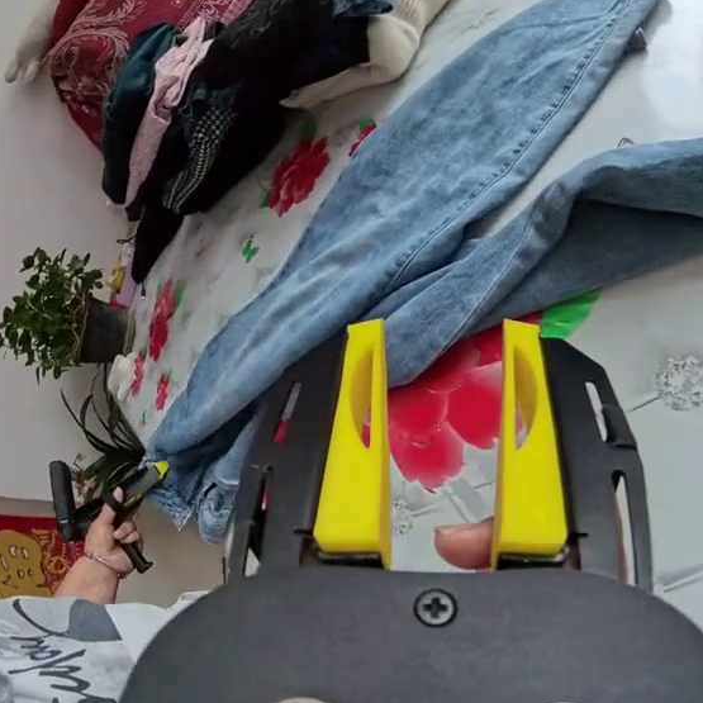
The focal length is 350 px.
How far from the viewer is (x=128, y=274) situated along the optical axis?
1.102 meters

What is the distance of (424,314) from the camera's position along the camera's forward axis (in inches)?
9.37

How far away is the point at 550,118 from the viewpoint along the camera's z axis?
0.679ft

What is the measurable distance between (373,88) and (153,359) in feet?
2.352

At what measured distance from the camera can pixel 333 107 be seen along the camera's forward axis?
0.445 meters

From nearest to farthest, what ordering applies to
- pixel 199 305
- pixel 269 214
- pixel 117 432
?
pixel 269 214 < pixel 199 305 < pixel 117 432

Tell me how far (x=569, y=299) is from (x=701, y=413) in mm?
106

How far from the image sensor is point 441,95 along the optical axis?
0.902ft

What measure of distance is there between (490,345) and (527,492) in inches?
6.95

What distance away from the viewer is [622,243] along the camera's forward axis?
16.4cm

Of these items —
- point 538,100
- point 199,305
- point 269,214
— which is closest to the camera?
point 538,100

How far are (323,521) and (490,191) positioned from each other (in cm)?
25.0

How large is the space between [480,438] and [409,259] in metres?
0.138

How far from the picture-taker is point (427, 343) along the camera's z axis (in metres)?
0.239

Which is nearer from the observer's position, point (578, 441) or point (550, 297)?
point (578, 441)

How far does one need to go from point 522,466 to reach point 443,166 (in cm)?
27.6

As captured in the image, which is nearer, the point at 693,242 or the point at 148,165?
the point at 693,242

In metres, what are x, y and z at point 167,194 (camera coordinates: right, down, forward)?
(-0.382, -0.303, 0.638)

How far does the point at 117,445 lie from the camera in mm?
1276

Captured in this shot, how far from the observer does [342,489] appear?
0.072 meters

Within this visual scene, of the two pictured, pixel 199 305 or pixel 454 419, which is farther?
pixel 199 305

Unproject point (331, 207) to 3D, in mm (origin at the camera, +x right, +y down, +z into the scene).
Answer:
(-25, -148, 353)

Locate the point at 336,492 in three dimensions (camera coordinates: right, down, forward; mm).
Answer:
(-4, 29, 72)
